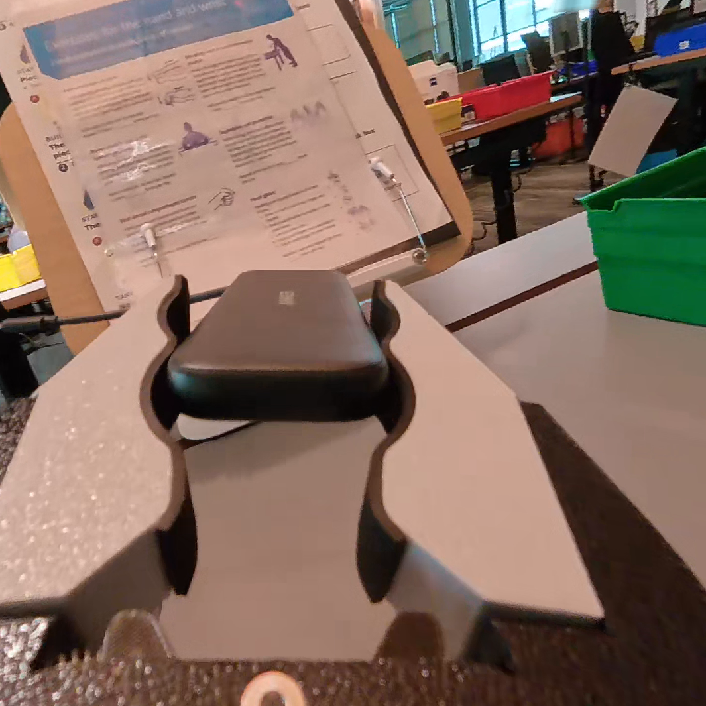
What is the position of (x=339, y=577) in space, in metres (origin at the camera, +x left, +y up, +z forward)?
(0.011, -0.117, 0.286)

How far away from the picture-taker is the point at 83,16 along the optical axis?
38.6 centimetres

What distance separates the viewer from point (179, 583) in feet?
0.249

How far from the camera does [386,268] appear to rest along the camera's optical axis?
410 mm

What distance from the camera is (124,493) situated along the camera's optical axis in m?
0.072

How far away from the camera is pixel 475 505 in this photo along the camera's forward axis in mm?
79

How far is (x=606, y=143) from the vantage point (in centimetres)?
328.0

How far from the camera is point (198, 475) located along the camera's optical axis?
393 mm

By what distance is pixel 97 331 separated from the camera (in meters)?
0.349

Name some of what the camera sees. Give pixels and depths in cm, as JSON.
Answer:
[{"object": "tilted paper-covered document stand", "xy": [192, 118], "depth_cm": 39.9}, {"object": "grey tabletop", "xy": [674, 429], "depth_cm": 35.0}]

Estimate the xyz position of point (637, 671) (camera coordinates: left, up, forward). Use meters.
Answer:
(-0.029, -0.033, 0.062)
